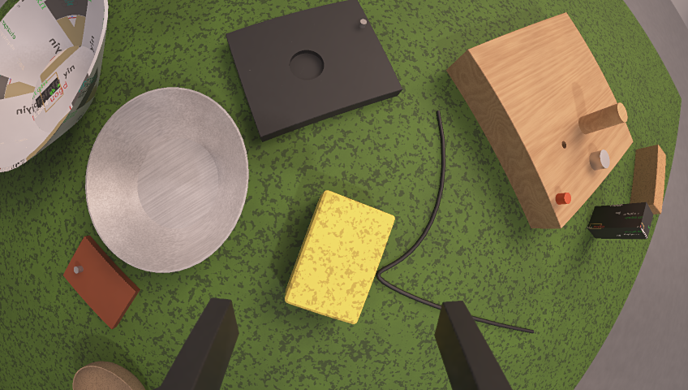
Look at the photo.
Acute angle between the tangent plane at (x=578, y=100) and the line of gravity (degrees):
90
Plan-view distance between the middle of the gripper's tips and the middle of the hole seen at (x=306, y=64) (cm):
17.6
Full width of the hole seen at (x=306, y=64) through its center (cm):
3.1
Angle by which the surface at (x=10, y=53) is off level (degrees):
56
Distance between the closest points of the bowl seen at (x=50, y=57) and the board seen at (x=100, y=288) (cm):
8.8
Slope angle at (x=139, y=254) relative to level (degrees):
53
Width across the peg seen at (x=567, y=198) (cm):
1.1
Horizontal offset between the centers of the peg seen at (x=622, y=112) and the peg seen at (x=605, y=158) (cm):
4.2
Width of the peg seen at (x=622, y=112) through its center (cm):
2.0
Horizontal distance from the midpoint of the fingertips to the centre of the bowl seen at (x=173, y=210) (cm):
13.9
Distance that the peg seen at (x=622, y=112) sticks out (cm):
5.7
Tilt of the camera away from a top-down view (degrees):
10
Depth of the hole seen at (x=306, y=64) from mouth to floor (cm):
0.6
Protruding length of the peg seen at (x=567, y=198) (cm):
1.2
